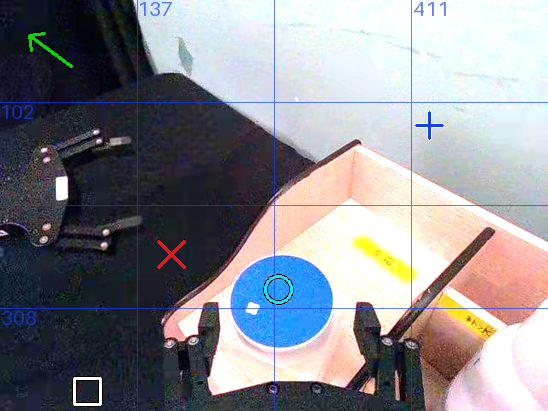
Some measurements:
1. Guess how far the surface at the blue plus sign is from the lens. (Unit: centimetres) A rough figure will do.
29 centimetres
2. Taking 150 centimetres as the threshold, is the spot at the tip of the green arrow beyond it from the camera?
no
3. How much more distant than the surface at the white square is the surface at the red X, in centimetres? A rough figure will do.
9 centimetres
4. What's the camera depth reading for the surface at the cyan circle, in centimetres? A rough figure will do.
17 centimetres
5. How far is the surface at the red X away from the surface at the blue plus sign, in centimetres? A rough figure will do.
29 centimetres
